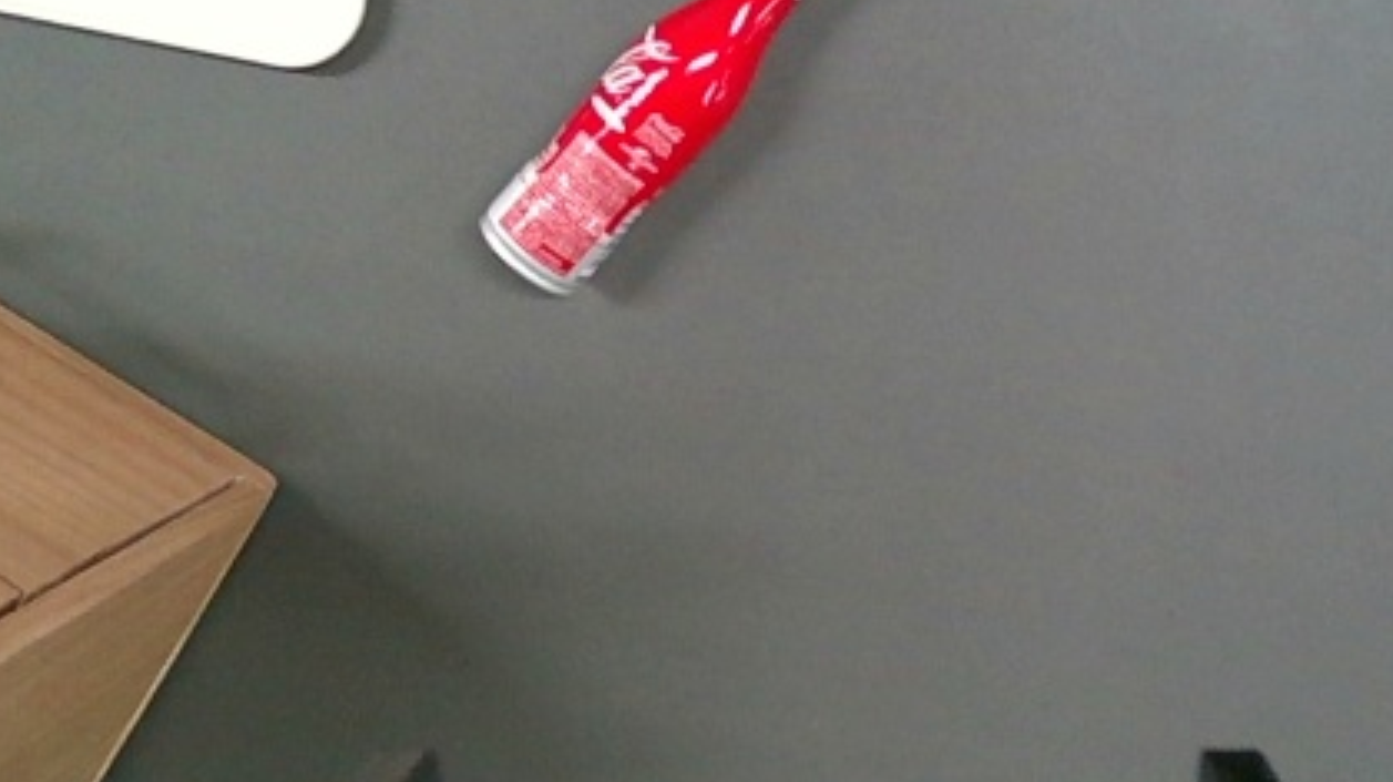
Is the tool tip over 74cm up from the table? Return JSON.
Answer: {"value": false}
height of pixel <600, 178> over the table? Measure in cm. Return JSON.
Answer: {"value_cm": 5}
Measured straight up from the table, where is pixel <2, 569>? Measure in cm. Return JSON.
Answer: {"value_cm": 16}
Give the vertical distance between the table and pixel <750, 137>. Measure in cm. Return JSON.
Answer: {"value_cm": 0}
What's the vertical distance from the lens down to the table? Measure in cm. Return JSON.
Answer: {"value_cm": 59}
